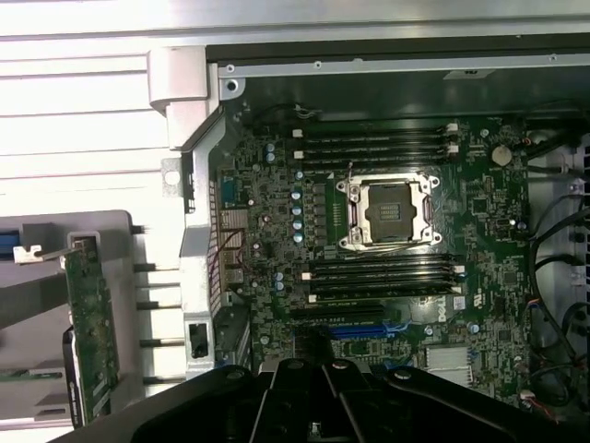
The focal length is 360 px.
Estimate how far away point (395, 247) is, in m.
0.36
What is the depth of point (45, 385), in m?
0.37
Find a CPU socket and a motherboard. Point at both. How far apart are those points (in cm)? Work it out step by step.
CPU socket: at (390, 205), depth ≈ 35.6 cm
Motherboard: at (378, 234), depth ≈ 35.7 cm
Difference across the image ≈ 3.1 cm
Depth difference = 35.7 − 35.6 = 0.1 cm
Distance = √(difference across the image² + depth difference²) = √(3.1² + 0.1²) = 3.1 cm
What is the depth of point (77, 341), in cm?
29.5
